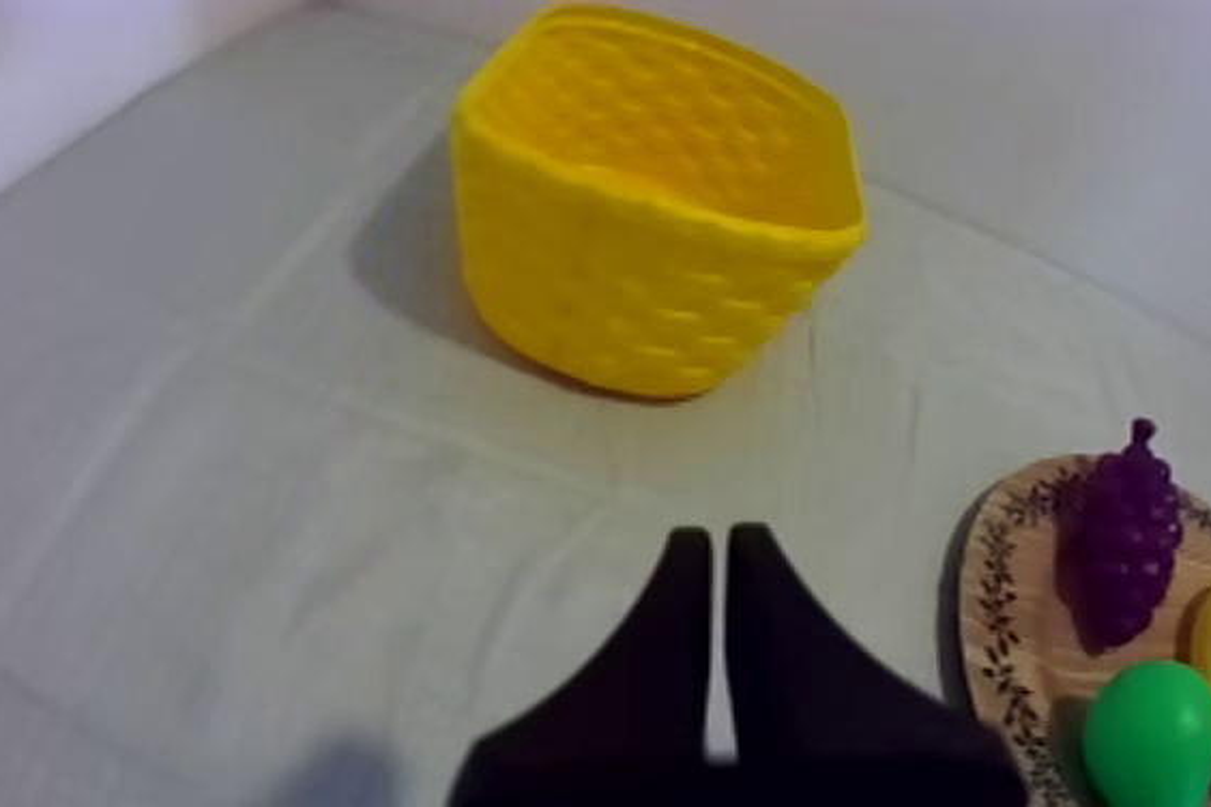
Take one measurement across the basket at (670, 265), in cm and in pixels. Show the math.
Physical span ≈ 17.7 cm
Edges: (451, 119), (817, 285)
Span in pixels = √((817 - 451)² + (285 - 119)²) = 402 px
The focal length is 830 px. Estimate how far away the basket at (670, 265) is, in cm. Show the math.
Depth = focal length × physical span / span in pixels = 830 × 17.7 / 402 = 36.5 cm
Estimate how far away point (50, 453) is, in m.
0.274
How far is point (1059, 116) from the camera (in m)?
0.623
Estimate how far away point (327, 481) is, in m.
0.324
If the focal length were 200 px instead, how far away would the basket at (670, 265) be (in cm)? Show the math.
Depth = focal length × physical span / span in pixels = 200 × 17.7 / 402 = 8.8 cm
